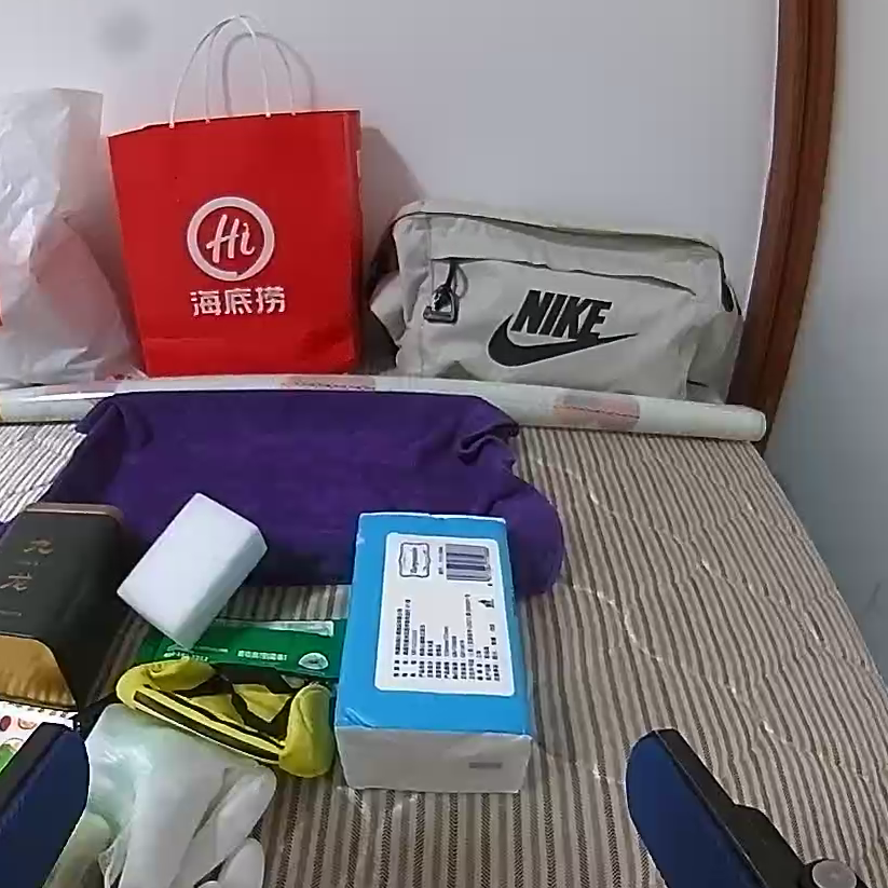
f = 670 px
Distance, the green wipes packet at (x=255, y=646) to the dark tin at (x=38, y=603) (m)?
0.129 m
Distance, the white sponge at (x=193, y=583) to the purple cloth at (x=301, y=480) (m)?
0.177 m
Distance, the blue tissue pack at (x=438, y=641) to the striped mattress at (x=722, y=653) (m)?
0.210 m
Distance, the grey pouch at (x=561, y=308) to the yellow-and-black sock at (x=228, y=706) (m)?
0.462 m
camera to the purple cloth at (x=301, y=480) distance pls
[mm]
523 mm
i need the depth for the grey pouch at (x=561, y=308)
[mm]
566 mm
